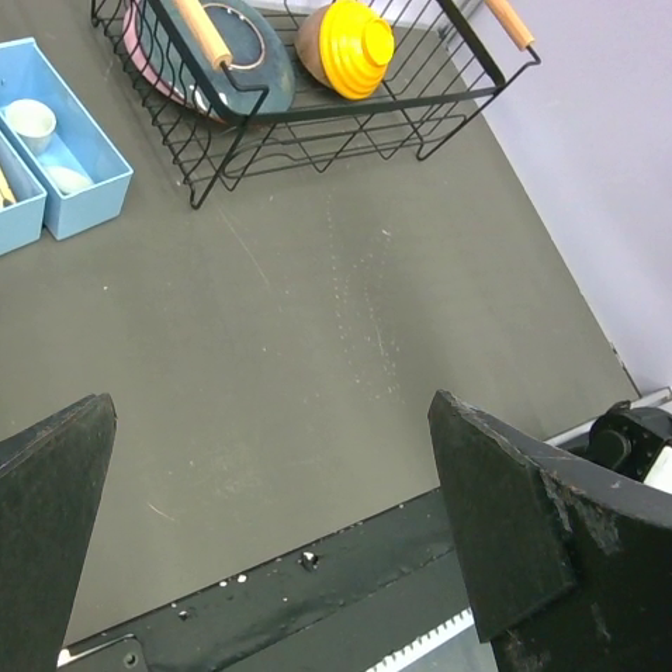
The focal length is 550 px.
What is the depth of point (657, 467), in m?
0.515
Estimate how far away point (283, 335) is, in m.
0.585
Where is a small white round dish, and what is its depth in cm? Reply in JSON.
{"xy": [31, 120], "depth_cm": 52.7}
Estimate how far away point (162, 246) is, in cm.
56.9
